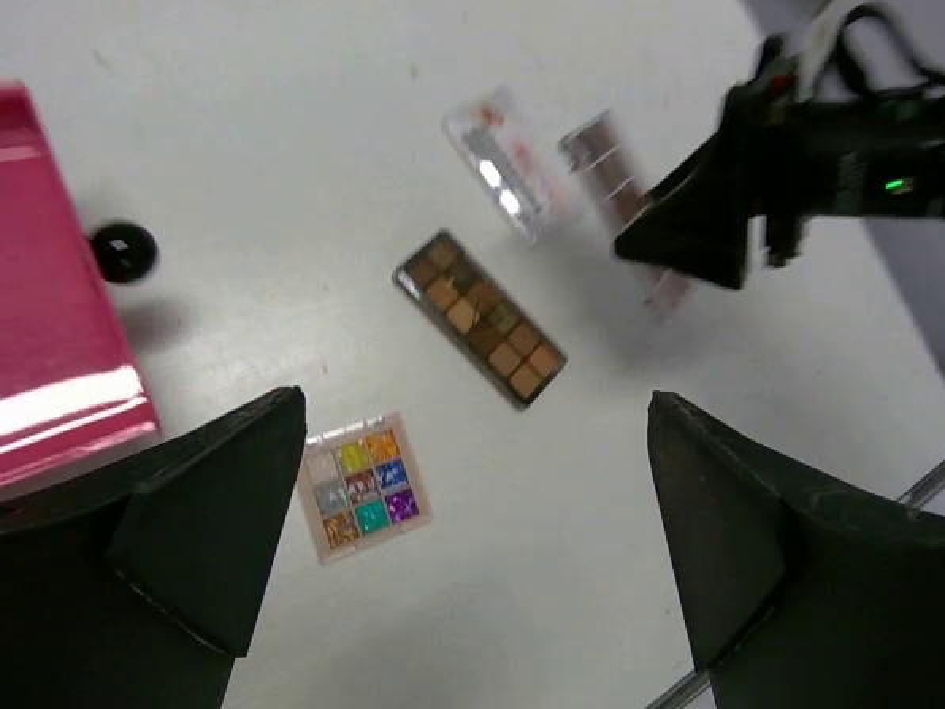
Compute the distance along the gripper's forward axis from the finger tips to the packet at (508,164). In centimetres, please. Just the number.
32.4
Are my fingertips within 10 centimeters of the square palette at (362,487)?
Nope
Quick check: fingertips to the brown palette at (479,319), along the approach axis, how far, in centimetres? Just the number.
20.1
Along the approach vector, what's the offset from the TCP to the pink drawer at (56,314), in centimetres? Just the number.
10.4
What's the lateral misalignment of the pink drawer at (56,314) relative to the jaws, in centimetres?
19.8 left
Horizontal alignment with the packet at (508,164) requires moving which way, left or right?
right
